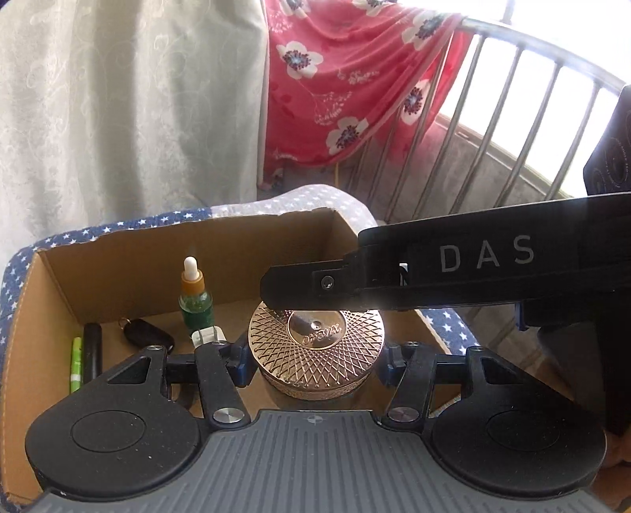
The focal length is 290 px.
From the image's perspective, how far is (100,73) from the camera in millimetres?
473

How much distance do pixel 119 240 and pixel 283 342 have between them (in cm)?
19.5

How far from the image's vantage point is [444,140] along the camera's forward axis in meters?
0.97

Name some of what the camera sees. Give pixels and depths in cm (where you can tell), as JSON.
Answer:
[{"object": "dark oval key fob", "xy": [147, 336], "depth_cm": 25.1}, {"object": "matte black cylinder", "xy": [92, 355], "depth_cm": 21.2}, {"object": "cream curtain", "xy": [119, 99], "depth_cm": 55.6}, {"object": "round gold tin", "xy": [315, 351], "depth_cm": 11.0}, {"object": "red floral cloth", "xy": [348, 86], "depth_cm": 106.1}, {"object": "small white block", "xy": [206, 336]}]

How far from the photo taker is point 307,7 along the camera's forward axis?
1059mm

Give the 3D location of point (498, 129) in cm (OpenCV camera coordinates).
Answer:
(59.3, -42.8, 76.7)

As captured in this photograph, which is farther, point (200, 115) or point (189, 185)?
point (189, 185)

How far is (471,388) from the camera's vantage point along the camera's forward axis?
0.07m

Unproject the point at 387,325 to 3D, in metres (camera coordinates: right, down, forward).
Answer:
(0.058, 0.054, 0.237)

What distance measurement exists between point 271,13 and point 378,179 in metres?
0.97

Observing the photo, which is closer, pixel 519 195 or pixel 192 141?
pixel 519 195

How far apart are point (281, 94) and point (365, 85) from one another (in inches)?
14.99

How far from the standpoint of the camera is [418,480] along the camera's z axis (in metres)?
0.04

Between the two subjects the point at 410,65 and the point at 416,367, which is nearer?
the point at 416,367

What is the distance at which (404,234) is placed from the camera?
0.208ft

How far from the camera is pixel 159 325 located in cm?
27.5

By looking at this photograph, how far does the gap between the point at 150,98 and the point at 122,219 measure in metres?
0.39

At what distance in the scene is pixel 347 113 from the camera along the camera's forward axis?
1.12 m
